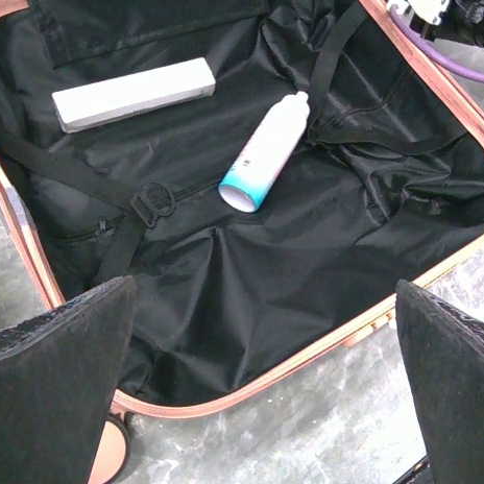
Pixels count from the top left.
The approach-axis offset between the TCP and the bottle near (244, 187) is 22.9 centimetres.
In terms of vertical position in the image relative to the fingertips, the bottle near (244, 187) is further up.
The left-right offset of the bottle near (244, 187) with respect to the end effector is 3.1 centimetres left.
